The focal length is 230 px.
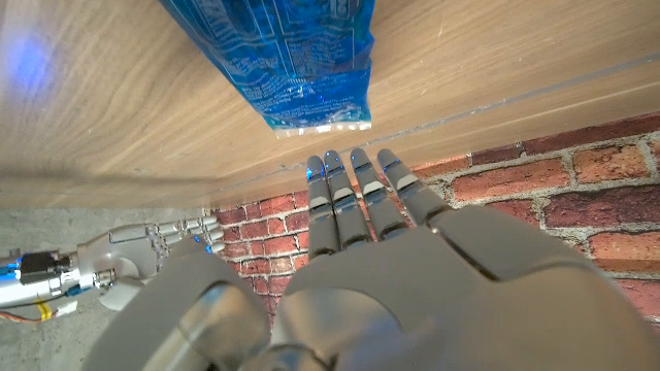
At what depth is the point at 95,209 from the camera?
706mm

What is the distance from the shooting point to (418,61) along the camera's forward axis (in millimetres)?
198

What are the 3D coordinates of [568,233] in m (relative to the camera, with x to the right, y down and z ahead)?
(0.429, 0.068, 0.404)

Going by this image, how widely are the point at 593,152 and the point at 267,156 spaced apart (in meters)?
0.583

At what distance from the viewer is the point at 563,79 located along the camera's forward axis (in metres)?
0.252

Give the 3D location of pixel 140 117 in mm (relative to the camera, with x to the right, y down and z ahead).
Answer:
(-190, -70, 237)

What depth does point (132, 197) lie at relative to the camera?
2.005ft

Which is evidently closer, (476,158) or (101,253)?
(101,253)

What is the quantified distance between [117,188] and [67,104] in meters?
0.377

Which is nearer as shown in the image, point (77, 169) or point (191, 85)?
point (191, 85)

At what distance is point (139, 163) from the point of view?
36.7 centimetres

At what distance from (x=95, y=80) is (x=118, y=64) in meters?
0.032

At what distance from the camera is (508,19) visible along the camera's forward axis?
6.43 inches

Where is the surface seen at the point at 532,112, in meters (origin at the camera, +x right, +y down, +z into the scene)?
(0.303, -0.106, 0.335)

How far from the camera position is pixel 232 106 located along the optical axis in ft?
0.768

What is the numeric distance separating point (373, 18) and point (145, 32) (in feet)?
0.474

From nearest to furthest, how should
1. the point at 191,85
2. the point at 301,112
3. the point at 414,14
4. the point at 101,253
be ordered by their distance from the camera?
the point at 414,14 → the point at 191,85 → the point at 301,112 → the point at 101,253

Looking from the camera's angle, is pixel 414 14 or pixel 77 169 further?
pixel 77 169

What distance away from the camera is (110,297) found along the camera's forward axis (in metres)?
0.346

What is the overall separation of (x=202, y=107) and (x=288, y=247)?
0.694 meters

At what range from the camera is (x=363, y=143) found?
38.7 centimetres

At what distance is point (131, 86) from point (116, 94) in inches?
0.87

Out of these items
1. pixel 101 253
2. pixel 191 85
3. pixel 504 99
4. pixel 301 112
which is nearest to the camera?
pixel 191 85
